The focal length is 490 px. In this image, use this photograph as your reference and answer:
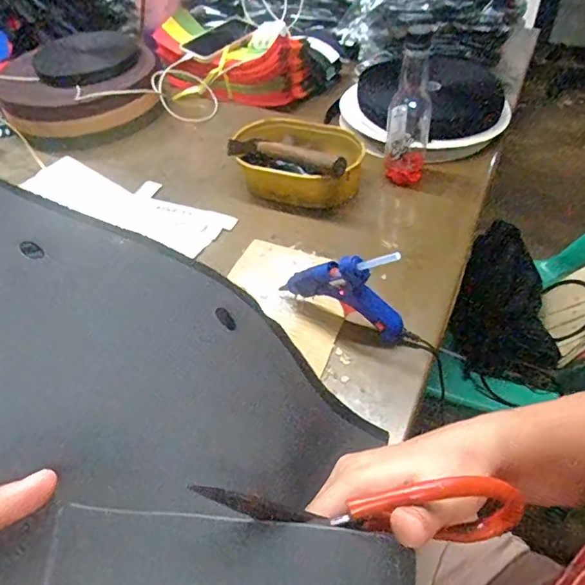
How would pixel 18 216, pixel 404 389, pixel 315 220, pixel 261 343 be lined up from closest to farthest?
pixel 18 216 → pixel 261 343 → pixel 404 389 → pixel 315 220

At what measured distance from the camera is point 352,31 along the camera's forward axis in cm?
89.4

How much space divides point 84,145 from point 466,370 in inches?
29.70

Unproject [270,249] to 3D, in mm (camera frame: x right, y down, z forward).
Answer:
(-27, -55, 629)

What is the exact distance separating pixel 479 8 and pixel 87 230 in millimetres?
788

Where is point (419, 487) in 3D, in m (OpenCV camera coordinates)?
(0.058, 0.089, 0.227)

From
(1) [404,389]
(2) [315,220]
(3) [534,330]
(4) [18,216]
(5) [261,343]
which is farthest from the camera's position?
(3) [534,330]

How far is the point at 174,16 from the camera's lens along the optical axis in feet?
2.84

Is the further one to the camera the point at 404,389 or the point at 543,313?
the point at 543,313

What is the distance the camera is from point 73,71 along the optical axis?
2.613 feet

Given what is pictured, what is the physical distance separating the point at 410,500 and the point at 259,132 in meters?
0.62

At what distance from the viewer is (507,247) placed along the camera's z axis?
81.4cm

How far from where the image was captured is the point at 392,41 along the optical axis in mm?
875

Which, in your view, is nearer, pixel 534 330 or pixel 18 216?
pixel 18 216

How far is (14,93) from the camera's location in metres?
0.79

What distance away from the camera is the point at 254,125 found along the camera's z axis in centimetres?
73.8

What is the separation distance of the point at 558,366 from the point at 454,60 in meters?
0.56

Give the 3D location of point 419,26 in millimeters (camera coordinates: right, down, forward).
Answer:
(216, -452, 839)

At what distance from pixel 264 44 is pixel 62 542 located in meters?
0.87

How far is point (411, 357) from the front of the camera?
20.47 inches

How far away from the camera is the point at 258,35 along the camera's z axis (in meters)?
0.87

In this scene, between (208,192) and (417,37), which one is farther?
(417,37)

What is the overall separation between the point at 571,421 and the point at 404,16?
73.9cm
